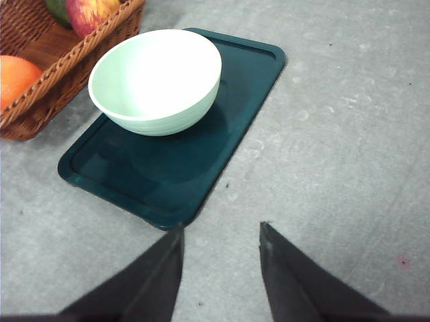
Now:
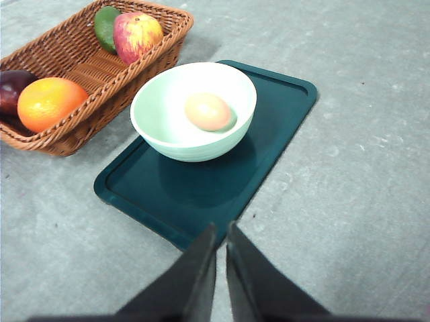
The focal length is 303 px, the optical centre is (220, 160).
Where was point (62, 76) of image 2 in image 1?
[14, 55]
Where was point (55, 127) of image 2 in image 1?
[8, 109]
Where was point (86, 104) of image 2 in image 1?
[40, 82]
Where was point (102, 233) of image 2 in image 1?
[71, 216]
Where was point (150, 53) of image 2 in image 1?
[107, 23]
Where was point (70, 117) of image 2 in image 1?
[23, 96]
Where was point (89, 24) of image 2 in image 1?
out of view
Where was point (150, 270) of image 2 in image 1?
[124, 248]
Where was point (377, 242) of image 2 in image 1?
[349, 201]
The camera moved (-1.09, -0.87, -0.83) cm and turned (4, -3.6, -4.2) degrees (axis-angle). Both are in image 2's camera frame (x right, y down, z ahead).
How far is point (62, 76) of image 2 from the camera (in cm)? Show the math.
Match in image 1: (14, 55)
Lens distortion: small
Corrected for the turn = (14, 55) rotated by (-4, 3.6, 4.2) degrees = (52, 69)
Parallax in x = 52 - 62 = -10 px
Pixels from centre = 52 - 220 = -168 px
Depth = (focal length * move right - pixels from centre * move ahead) / parallax = (303 * (-1.09) - (-168) * (-0.83)) / (-10) = (-330.27 - 139.44) / (-10) = -469.71 / (-10) = 47.0 cm
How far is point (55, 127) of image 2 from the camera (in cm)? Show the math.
Match in image 1: (8, 109)
Lens distortion: small
Corrected for the turn = (8, 109) rotated by (-4, 3.6, 4.2) degrees = (40, 118)
Parallax in x = 40 - 55 = -15 px
Pixels from centre = 40 - 220 = -180 px
Depth = (focal length * move right - pixels from centre * move ahead) / parallax = (303 * (-1.09) - (-180) * (-0.83)) / (-15) = (-330.27 - 149.4) / (-15) = -479.67 / (-15) = 32.0 cm
